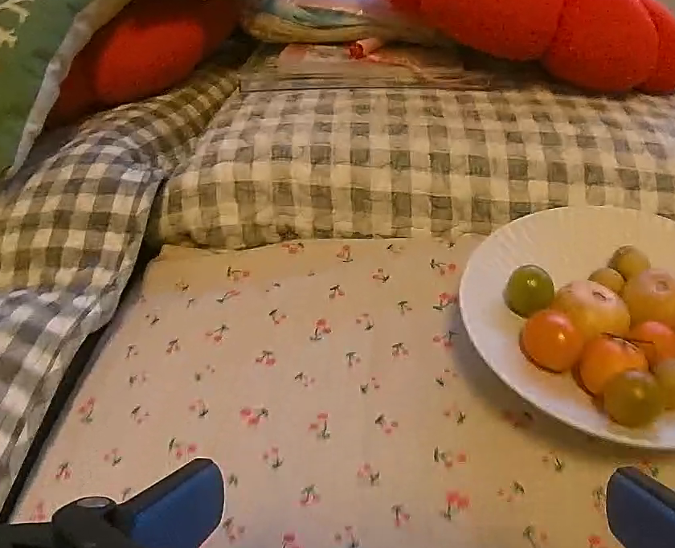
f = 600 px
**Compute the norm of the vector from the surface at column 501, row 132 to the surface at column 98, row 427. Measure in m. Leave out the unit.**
0.37

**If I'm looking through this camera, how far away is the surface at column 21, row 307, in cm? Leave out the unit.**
37

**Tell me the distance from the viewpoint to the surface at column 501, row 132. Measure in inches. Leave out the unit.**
18

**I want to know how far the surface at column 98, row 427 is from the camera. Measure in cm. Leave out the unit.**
34

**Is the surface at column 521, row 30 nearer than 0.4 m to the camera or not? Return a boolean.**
false

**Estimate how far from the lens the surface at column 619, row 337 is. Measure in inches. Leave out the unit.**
12

